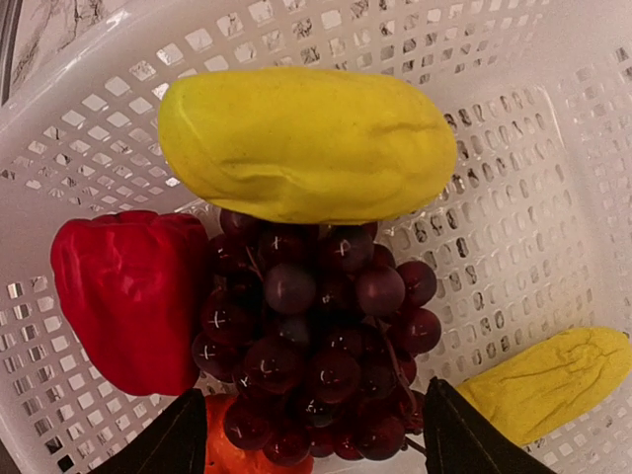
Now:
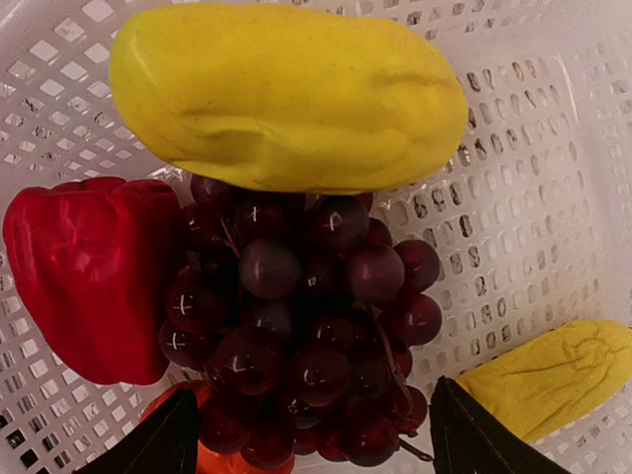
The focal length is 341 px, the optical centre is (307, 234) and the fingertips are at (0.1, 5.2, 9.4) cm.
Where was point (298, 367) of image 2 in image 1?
[316, 369]
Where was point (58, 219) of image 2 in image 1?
[105, 247]
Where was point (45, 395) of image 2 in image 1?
[82, 406]
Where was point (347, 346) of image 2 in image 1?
[357, 351]
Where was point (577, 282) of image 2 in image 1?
[570, 293]
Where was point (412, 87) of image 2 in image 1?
[405, 134]
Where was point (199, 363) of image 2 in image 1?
[227, 372]
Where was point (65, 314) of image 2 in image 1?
[108, 330]
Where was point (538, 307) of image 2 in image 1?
[534, 318]
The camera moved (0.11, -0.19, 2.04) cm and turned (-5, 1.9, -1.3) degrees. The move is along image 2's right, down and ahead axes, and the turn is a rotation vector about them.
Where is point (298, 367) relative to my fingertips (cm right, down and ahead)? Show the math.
Same point in image 1: (316, 369)
Lens distortion: small
Corrected for the turn = (316, 369) rotated by (5, -1.9, 1.3) degrees = (302, 336)
Shift in y = 336 - 367 = -31 px
Pixels from centre = 336 - 234 = 102 px
Depth = (focal length * move down - pixels from centre * move ahead) / shift = (341 * (-0.19) - 102 * 2.04) / (-31) = (-64.79 - 208.08) / (-31) = -272.87 / (-31) = 8.8 cm
Right of the camera ~ -0.2 cm
Down from the camera ~ 3.6 cm
Offset = (right, down, depth) - fingertips = (-0.2, 3.6, 8.8) - (0.1, 5.2, 9.4) = (-0.3, -1.6, -0.6) cm
Would the fingertips close on that exact spot? maybe
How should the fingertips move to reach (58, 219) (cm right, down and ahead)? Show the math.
Same point in image 1: (105, 247)
Lens distortion: too large to triangulate
Estimated depth ~ 9.4 cm
Right of the camera ~ -8.4 cm
Down from the camera ~ -0.5 cm
Offset = (right, down, depth) - fingertips = (-8.4, -0.5, 9.4) - (0.1, 5.2, 9.4) = (-8.5, -5.7, 0.0) cm
Would the fingertips close on that exact spot? no
